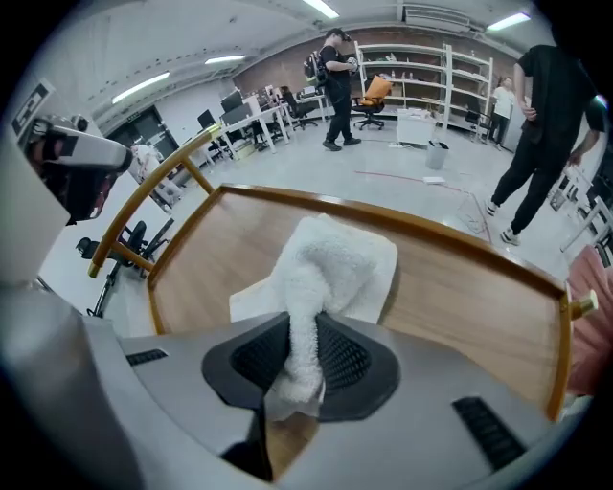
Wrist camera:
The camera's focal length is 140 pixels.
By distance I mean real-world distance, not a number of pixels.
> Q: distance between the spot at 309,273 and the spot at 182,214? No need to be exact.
I get 2.9 m.
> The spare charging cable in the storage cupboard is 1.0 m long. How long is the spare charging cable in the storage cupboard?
The spare charging cable is 1.0 m long.
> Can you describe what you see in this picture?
My gripper is holding a white towel over a wooden surface with a raised rim, in a bright workspace with people standing around, office chairs, desks and white shelves.
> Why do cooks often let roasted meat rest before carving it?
Resting helps the meat keep more of its juices when it is cut.
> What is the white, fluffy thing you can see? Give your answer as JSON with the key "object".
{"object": "towel"}
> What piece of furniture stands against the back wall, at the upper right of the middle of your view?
White shelves
